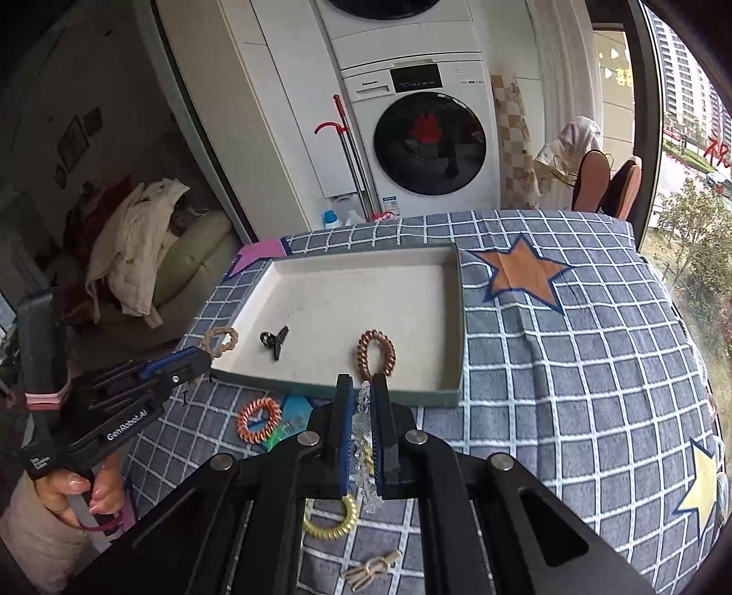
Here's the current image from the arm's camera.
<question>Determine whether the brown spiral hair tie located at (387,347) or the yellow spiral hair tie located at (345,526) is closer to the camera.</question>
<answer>the yellow spiral hair tie</answer>
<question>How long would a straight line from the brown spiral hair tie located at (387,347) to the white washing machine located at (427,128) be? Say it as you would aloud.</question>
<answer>one thousand ninety-three millimetres</answer>
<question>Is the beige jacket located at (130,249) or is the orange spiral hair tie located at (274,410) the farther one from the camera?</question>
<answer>the beige jacket</answer>
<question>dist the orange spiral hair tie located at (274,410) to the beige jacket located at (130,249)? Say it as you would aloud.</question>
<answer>one thousand one hundred twenty-four millimetres</answer>
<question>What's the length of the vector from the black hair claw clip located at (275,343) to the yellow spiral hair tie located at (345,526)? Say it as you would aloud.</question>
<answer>two hundred twenty-two millimetres</answer>
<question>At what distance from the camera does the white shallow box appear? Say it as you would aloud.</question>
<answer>three hundred sixty-one millimetres</answer>
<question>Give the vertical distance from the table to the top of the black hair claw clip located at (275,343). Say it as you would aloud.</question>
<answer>twenty-two millimetres</answer>
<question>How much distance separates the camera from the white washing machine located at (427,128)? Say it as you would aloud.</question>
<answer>nine hundred seventy-four millimetres</answer>
